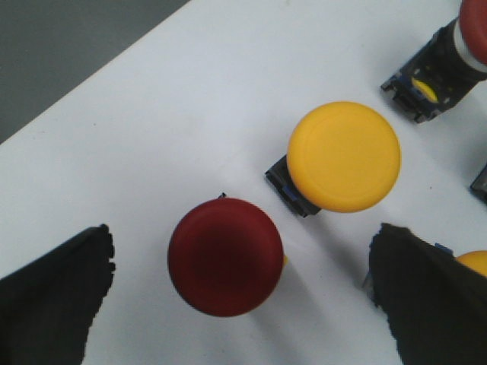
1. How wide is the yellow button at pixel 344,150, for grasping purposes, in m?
roughly 0.038 m
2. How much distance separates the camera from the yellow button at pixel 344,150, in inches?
Estimated at 4.9 in.
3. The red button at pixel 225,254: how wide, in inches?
It's about 1.5 in across.
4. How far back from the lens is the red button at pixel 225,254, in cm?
The depth is 12.2 cm.
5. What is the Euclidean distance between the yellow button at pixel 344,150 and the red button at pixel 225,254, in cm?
Roughly 5.3 cm.
